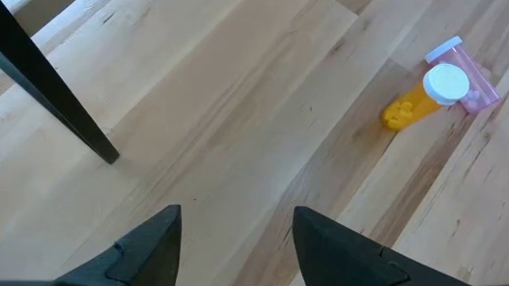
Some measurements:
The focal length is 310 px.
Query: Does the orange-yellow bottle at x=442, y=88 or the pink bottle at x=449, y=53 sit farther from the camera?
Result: My answer is the pink bottle.
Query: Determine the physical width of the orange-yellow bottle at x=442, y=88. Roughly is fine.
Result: It's about 2 centimeters across.
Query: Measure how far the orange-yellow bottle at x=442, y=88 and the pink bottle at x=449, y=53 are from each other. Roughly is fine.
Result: Estimated: 9 centimeters.
